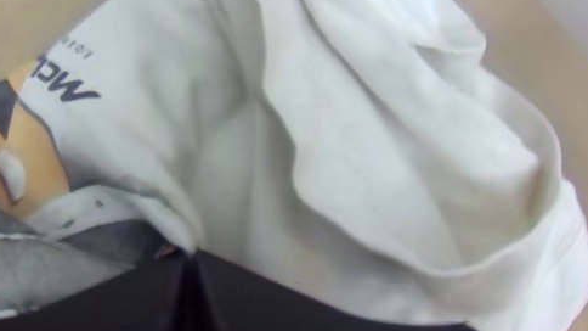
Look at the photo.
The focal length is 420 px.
estimated 3D distance, the spot at pixel (516, 43) to the t-shirt seen at (362, 119) = 0.287 meters
the spot at pixel (230, 133)–the spot at pixel (170, 174) distance = 0.024 meters
measured depth of the spot at pixel (147, 65) = 0.131 meters
Euclidean distance the spot at pixel (61, 151) to the spot at pixel (225, 141) = 0.055 meters
the t-shirt seen at (362, 119) z-depth = 0.135 meters
